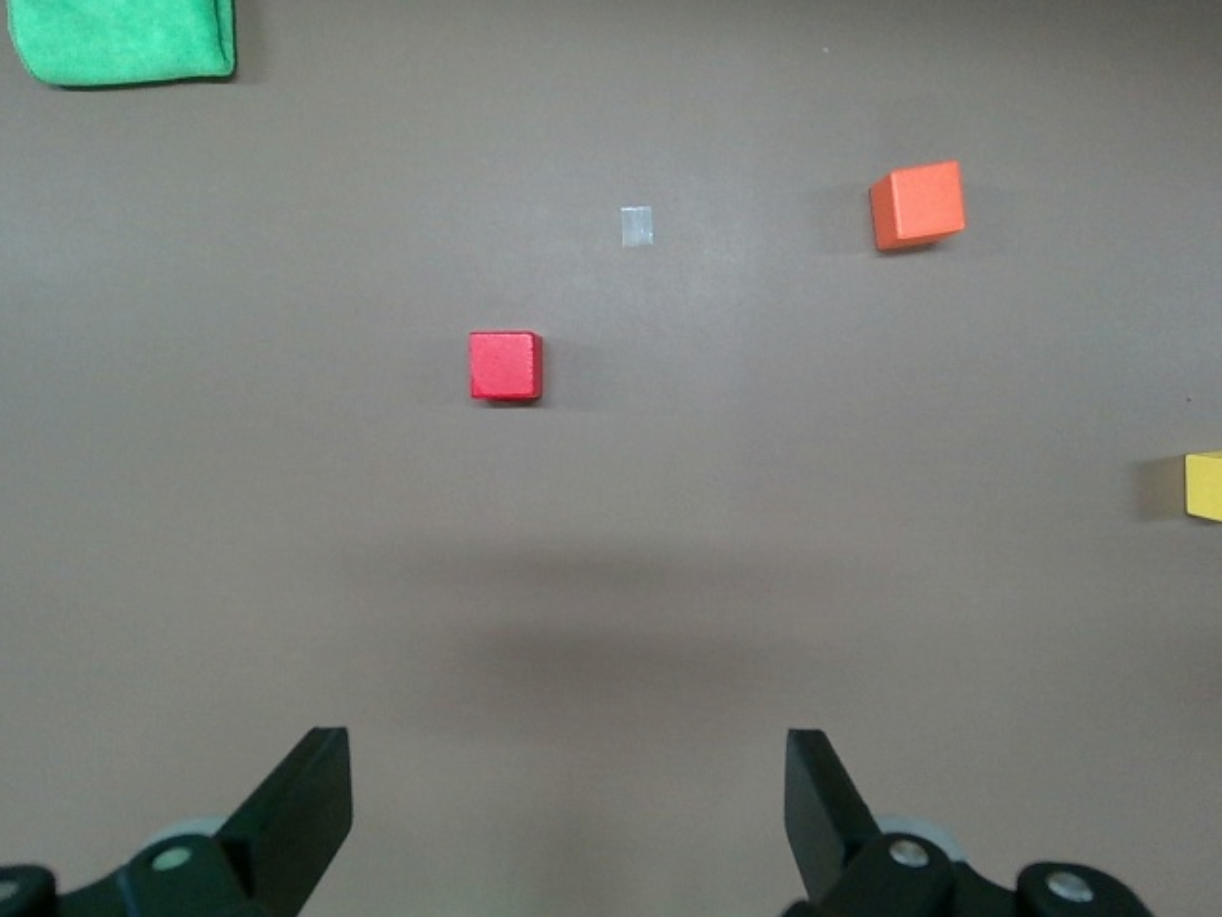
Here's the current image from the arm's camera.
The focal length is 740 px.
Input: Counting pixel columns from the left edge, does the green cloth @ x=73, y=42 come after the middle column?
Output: No
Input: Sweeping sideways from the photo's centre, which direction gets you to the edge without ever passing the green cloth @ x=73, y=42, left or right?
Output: Right
